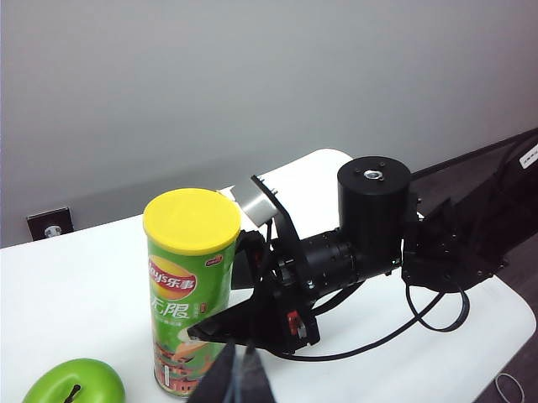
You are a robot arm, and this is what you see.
Q1. Does the yellow lid seen at column 189, row 222 stretch wider than 20cm? Return a boolean.
A1. False

Q2. The apple seen at column 82, row 379 — depth? Reply in plain English.
A2. It's roughly 31.8cm from the lens.

